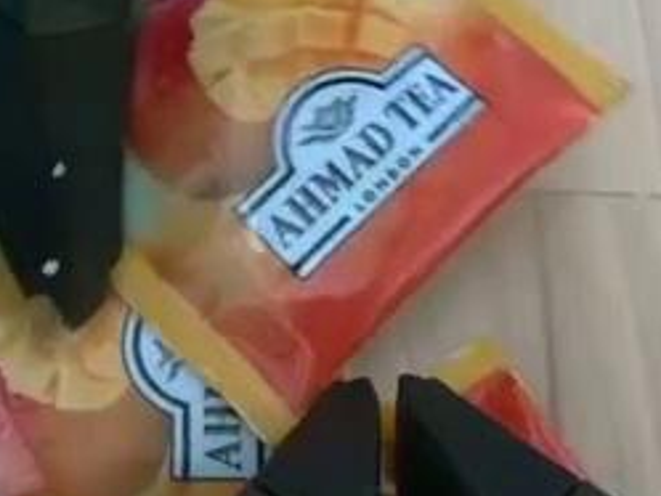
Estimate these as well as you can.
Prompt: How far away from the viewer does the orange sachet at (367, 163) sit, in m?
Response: 0.107 m

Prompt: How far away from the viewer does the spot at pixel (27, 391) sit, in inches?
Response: 3.7 in

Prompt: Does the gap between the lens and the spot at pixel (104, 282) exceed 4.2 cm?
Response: yes

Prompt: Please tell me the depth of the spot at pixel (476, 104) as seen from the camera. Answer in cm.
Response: 11.1 cm

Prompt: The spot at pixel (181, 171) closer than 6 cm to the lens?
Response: no

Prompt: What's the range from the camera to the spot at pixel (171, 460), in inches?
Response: 3.7 in

